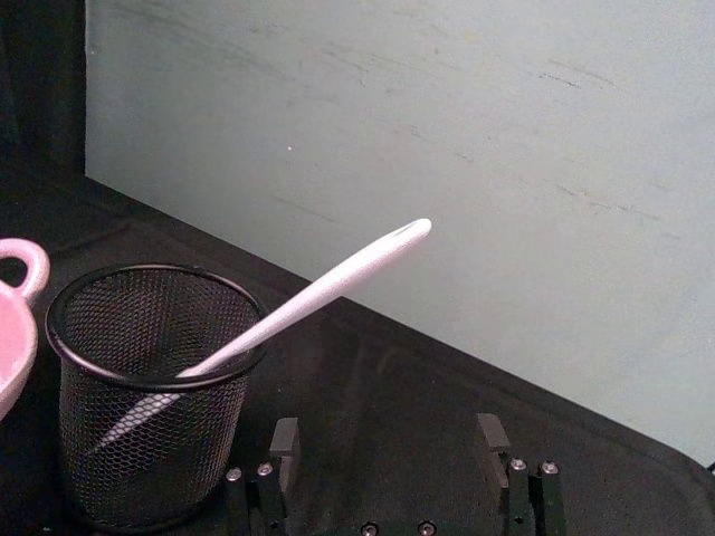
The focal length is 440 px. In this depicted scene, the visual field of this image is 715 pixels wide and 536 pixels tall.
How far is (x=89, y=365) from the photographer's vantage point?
0.163 meters

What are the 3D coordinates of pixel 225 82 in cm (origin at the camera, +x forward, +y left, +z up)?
(72.5, 21.8, 31.0)

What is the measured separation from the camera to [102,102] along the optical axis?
81.3cm

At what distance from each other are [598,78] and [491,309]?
14.40 inches

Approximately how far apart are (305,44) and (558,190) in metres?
0.435

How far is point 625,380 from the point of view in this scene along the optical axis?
0.701 m

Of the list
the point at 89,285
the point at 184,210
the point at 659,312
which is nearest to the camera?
the point at 89,285

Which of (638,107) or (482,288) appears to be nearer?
(638,107)

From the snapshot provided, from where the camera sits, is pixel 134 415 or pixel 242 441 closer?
pixel 134 415

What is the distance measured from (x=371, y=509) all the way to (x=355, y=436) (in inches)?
2.07

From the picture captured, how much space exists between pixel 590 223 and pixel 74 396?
2.147 feet

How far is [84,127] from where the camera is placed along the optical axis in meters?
0.820

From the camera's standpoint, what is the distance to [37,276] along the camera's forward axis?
23.4cm

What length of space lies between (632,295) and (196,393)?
67.6 cm

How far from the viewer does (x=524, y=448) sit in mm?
343

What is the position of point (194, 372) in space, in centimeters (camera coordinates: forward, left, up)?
(20.0, 7.4, -4.7)

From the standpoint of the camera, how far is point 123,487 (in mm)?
192

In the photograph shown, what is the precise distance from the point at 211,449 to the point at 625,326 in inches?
26.39

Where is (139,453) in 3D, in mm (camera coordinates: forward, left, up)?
(180, 90, -77)

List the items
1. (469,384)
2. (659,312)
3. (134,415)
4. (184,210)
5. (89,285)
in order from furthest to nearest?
(184,210) > (659,312) > (469,384) > (89,285) > (134,415)

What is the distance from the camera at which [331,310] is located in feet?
1.378

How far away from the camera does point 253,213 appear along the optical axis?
79.8 centimetres
